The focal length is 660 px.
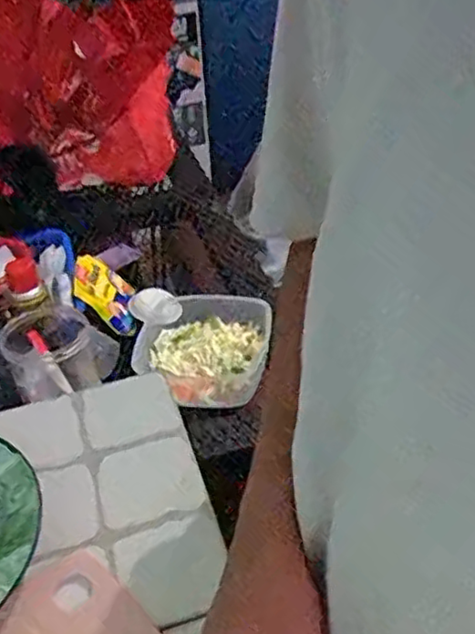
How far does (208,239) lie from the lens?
1243mm

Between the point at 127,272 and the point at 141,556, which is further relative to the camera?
the point at 127,272

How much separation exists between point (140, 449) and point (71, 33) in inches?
32.98

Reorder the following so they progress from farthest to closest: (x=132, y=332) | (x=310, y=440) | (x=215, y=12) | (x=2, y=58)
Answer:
1. (x=215, y=12)
2. (x=2, y=58)
3. (x=132, y=332)
4. (x=310, y=440)

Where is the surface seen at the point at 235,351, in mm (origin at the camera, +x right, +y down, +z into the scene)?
(-2, 46, 860)

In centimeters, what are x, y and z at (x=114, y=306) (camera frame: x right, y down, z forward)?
(-17.7, -1.3, 95.2)

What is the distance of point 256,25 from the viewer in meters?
2.134

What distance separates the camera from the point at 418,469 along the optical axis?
266mm

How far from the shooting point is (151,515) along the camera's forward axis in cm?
50.1

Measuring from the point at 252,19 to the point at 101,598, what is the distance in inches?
78.83

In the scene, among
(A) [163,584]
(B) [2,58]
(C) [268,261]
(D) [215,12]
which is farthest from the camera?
(D) [215,12]

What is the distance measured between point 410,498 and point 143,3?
3.676ft

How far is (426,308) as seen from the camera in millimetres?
256

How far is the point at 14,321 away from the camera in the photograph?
0.748 m

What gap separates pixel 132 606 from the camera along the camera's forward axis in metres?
0.449

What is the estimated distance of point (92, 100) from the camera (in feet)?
3.892

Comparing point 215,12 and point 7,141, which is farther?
point 215,12

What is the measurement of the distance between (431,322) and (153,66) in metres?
1.124

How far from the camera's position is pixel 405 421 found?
270 mm

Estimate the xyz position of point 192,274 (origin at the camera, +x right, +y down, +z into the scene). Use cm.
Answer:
(-8.2, -7.7, 121.6)

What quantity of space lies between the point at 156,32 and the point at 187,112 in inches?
37.94

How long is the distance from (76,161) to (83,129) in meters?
0.056

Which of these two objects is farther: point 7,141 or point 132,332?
point 7,141
